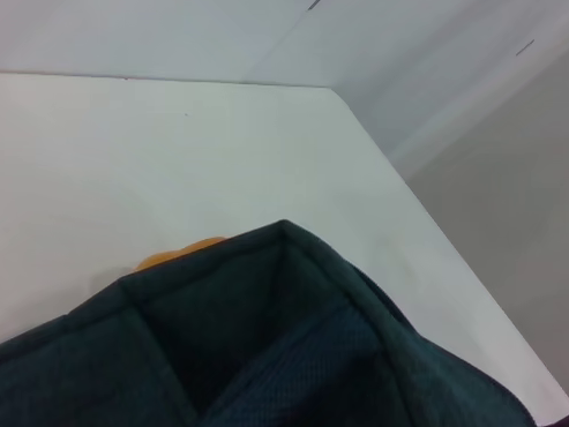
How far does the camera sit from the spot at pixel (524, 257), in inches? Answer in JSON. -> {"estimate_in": 61.7}
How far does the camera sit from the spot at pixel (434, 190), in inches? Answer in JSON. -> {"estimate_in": 65.0}
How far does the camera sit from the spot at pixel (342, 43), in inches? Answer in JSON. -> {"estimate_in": 30.6}
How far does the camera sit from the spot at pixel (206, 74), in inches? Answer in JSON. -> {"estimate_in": 25.9}
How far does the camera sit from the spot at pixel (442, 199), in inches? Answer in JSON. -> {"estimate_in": 64.7}
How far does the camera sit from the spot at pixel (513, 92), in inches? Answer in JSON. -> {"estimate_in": 60.5}
